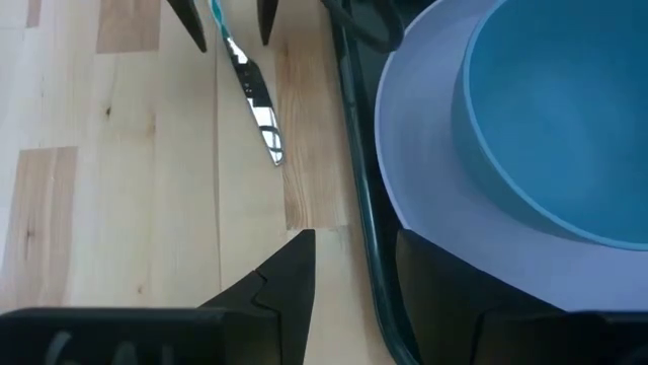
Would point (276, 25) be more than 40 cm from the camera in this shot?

no

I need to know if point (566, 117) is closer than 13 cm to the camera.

no

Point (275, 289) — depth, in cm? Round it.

7

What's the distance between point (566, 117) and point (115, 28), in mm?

346

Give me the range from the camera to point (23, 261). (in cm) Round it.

21

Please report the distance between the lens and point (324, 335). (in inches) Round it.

8

